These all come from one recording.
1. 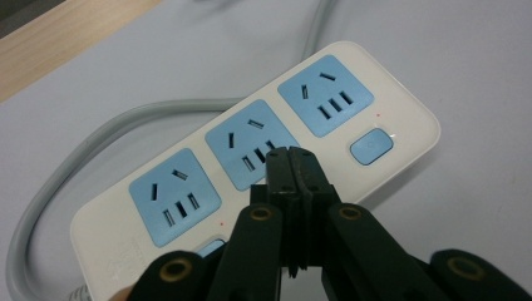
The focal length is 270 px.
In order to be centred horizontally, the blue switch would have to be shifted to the left.
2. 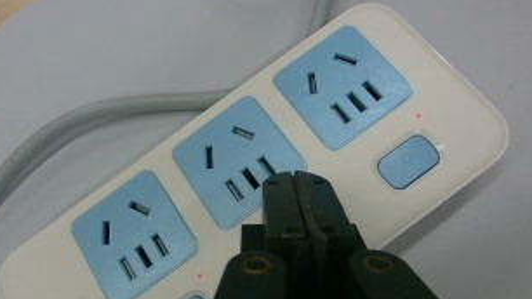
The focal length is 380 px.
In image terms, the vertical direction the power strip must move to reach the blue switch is down.
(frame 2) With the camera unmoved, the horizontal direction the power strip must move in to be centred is left.
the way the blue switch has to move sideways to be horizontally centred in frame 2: left.
